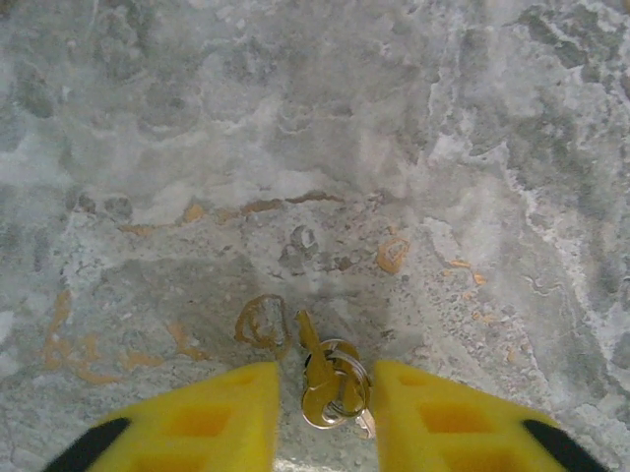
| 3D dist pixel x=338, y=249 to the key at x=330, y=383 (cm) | 3.2 |
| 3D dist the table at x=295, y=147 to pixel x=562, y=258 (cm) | 6.9 |
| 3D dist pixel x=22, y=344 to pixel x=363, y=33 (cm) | 10.3 |
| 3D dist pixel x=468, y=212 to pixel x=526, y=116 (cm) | 2.5 |
